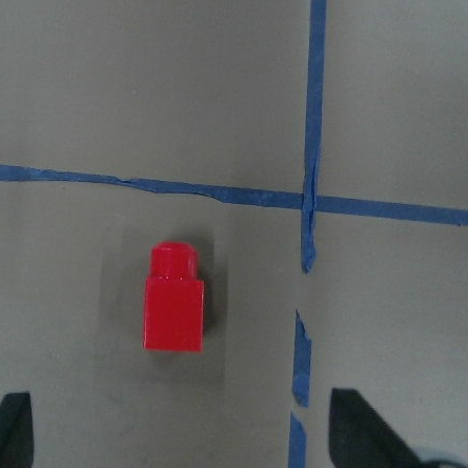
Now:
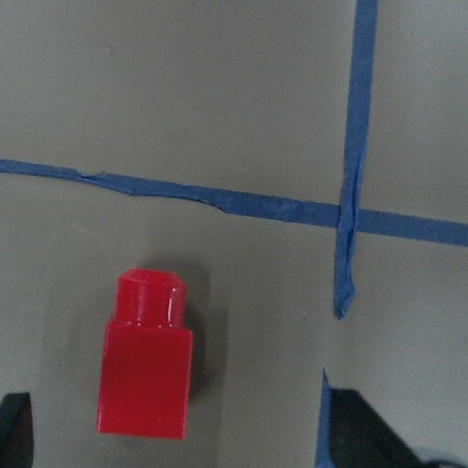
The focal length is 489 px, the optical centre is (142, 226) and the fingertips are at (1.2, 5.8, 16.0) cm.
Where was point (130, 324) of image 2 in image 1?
[161, 278]
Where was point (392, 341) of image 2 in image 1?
[344, 288]
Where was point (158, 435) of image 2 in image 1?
[184, 349]
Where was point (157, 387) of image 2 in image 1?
[182, 318]
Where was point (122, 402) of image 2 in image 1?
[159, 328]
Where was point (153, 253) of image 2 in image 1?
[173, 233]
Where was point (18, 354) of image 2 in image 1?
[83, 307]
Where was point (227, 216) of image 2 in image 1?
[224, 204]
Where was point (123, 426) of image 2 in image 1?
[161, 344]
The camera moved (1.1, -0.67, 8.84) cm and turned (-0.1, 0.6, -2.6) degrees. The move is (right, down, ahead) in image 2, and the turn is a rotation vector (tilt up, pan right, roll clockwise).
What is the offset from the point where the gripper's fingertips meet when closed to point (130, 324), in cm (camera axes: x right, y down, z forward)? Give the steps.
Match in image 1: (161, 278)
Lens distortion: small
With the camera's turn undone = (161, 278) rotated by (0.1, -0.6, 2.6) degrees = (154, 278)
Shift in y = 278 - 324 = -46 px
Pixels from centre = 278 - 226 = 52 px
Depth = (focal length * move down - pixels from centre * move ahead) / shift = (489 * (-0.67) - 52 * 8.84) / (-46) = (-327.63 - 459.68) / (-46) = -787.31 / (-46) = 17.1 cm
Right of the camera = (x - centre x) * depth / focal length = (130 - 142) * 17.1 / 489 = -0.4 cm
Down from the camera = (y - centre y) * depth / focal length = (324 - 226) * 17.1 / 489 = 3.4 cm
Offset = (right, down, depth) - fingertips = (-0.4, 3.4, 17.1) - (1.2, 5.8, 16.0) = (-1.6, -2.4, 1.1) cm
If I closed now, would that point be between the fingertips? no
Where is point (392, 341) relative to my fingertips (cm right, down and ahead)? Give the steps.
Match in image 1: (344, 288)
Lens distortion: small
With the camera's turn undone = (344, 288) rotated by (0.1, -0.6, 2.6) degrees = (335, 296)
Shift in x = 335 - 392 = -57 px
Pixels from centre = 335 - 142 = 193 px
Depth = (focal length * move right - pixels from centre * move ahead) / shift = (489 * 1.1 - 193 * 8.84) / (-57) = (537.9 - 1706.12) / (-57) = -1168.22 / (-57) = 20.5 cm
Right of the camera = (x - centre x) * depth / focal length = (392 - 142) * 20.5 / 489 = 10.5 cm
Down from the camera = (y - centre y) * depth / focal length = (341 - 226) * 20.5 / 489 = 4.8 cm
Offset = (right, down, depth) - fingertips = (10.5, 4.8, 20.5) - (1.2, 5.8, 16.0) = (9.3, -1.0, 4.5) cm
If I closed now, would that point be between the fingertips? no
